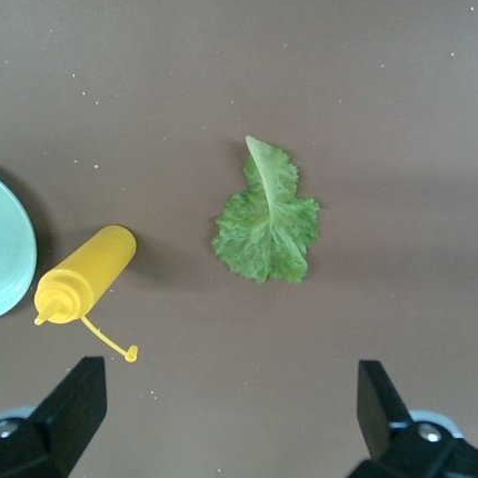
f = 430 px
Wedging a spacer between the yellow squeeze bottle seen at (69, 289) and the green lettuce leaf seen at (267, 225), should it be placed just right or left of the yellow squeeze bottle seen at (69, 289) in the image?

right

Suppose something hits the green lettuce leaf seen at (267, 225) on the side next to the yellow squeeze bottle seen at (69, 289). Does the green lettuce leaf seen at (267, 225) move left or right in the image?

right

